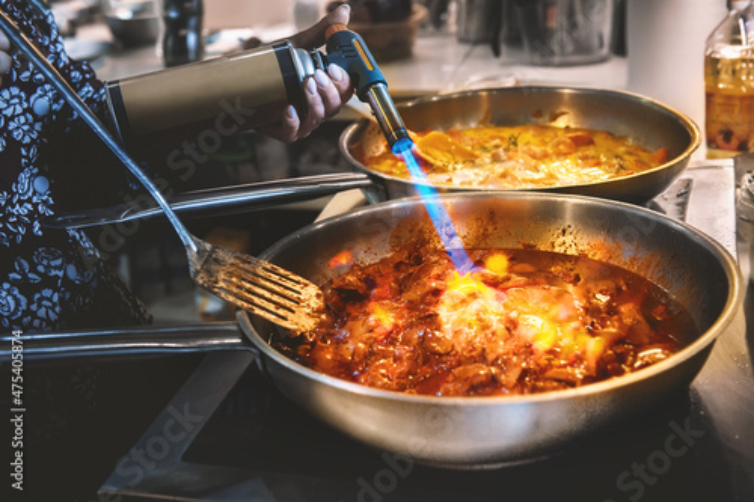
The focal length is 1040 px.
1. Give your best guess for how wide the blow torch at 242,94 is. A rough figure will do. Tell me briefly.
Roughly 0.06 m.
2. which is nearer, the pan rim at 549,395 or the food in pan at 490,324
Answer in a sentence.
The pan rim is nearer.
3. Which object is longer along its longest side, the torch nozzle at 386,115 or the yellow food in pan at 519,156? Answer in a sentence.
That's the yellow food in pan.
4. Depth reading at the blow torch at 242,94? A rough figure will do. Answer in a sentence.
The camera is 0.80 m from the blow torch at 242,94.
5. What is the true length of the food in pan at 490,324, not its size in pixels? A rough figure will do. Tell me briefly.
Looks like 0.27 m.
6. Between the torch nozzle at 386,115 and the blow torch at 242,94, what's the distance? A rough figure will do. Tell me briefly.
About 0.12 m, straight-line.
